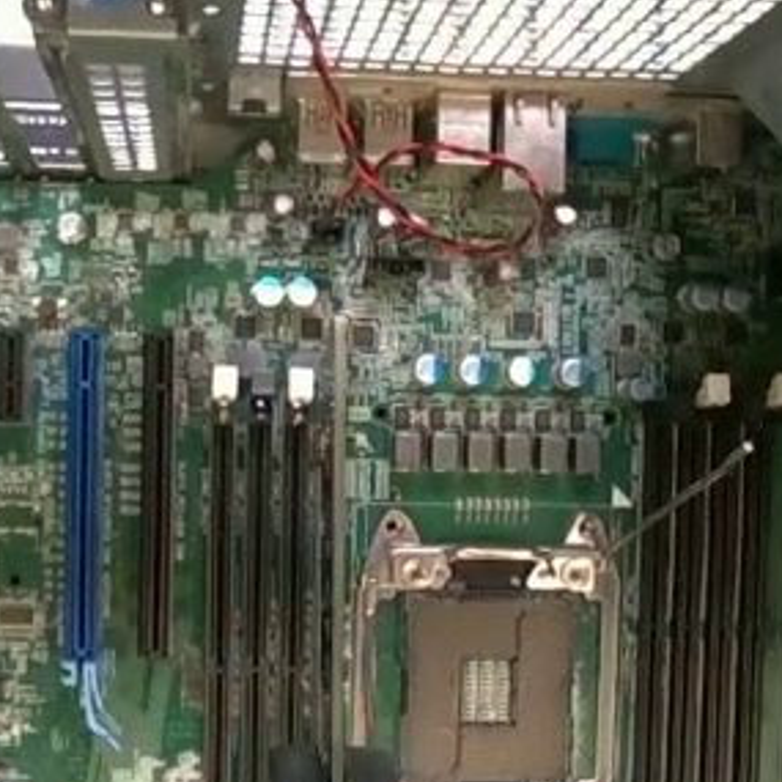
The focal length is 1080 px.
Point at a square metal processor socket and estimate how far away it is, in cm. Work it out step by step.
Pixel: (487, 662)
Edges: (407, 692), (569, 692)
Span in pixels = 569 - 407 = 162 px
Actual span ~ 4.8 cm
Depth = focal length * actual span / span in pixels = 1080 * 4.8 / 162 = 32.0 cm
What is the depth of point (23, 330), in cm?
30.3
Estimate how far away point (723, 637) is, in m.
0.318
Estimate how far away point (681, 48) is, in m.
0.250
